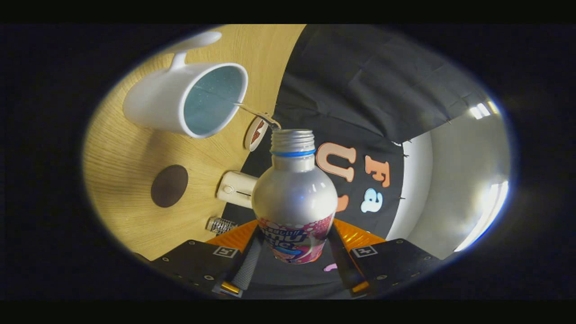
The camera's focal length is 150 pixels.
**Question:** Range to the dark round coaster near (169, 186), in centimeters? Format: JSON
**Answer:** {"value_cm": 18.0}

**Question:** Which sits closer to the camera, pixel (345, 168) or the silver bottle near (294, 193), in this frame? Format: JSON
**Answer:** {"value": "silver bottle near (294, 193)"}

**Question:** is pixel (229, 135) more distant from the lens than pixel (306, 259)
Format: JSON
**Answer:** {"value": true}

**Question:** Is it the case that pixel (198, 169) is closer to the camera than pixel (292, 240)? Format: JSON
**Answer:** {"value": false}

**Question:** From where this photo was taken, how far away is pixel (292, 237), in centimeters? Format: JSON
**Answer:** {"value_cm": 9.8}

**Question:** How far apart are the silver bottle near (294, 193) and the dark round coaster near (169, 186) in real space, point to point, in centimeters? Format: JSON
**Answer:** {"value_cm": 22.6}

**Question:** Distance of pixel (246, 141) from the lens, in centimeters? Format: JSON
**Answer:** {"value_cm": 53.1}

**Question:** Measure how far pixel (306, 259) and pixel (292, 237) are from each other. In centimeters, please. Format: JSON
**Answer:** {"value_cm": 5.4}

